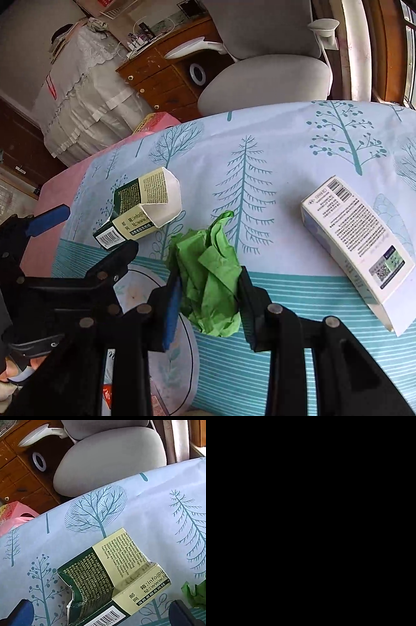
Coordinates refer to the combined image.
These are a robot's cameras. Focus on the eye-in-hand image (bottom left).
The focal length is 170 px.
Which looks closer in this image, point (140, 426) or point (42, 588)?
point (42, 588)

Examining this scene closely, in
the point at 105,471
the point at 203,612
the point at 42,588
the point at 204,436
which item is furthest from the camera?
the point at 204,436

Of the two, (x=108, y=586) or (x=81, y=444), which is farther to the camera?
(x=81, y=444)

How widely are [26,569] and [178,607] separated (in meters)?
0.215

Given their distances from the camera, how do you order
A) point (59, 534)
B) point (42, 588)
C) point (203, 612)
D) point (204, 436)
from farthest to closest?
1. point (204, 436)
2. point (59, 534)
3. point (42, 588)
4. point (203, 612)

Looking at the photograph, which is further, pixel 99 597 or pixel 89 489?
pixel 89 489

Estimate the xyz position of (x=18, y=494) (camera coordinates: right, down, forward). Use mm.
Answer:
(-618, -235, 1130)

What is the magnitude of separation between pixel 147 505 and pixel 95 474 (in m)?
0.442

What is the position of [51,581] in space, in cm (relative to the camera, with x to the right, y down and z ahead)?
(-6.8, 7.4, 20.3)

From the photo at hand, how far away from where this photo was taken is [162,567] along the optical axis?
0.167 meters

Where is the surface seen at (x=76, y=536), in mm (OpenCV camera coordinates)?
(-36, 18, 229)

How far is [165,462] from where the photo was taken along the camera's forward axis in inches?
23.08

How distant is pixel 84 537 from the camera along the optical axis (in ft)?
0.733

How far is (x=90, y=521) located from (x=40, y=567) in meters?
0.097

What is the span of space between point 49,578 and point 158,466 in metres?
0.522

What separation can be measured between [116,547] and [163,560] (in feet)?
0.176

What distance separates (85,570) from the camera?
0.170m

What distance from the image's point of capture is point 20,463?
0.957 m

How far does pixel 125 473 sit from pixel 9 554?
17.93 inches

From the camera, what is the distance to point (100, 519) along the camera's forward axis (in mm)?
232

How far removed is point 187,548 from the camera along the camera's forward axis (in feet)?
0.554

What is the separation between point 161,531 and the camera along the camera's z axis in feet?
0.625

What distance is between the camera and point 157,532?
19.1 cm
